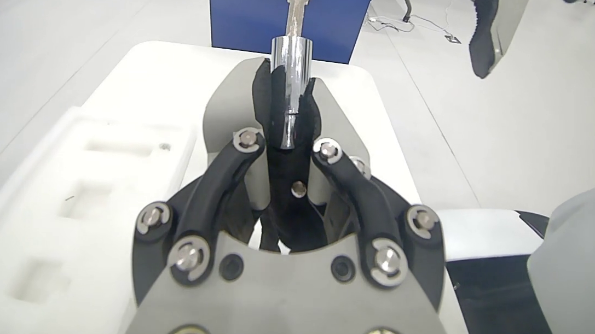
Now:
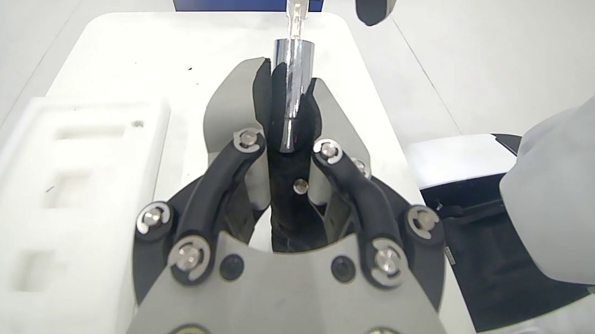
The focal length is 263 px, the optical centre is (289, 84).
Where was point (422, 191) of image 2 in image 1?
hidden
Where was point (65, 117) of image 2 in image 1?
[97, 130]
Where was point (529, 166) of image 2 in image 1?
[558, 242]
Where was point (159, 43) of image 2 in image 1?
[194, 74]
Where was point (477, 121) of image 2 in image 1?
[499, 196]
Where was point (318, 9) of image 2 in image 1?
[345, 61]
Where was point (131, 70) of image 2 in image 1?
[165, 95]
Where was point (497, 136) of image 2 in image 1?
[521, 213]
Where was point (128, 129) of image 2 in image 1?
[155, 150]
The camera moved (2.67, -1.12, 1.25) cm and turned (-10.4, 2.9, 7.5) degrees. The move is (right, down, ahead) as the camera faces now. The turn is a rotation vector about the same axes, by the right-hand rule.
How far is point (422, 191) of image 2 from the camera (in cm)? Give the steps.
Match in image 1: hidden, so can't triangulate
Depth by eye ≈ 63.3 cm
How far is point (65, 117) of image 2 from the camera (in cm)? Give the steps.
Match in image 1: (97, 130)
Lens distortion: too large to triangulate
Depth by eye ≈ 37.8 cm
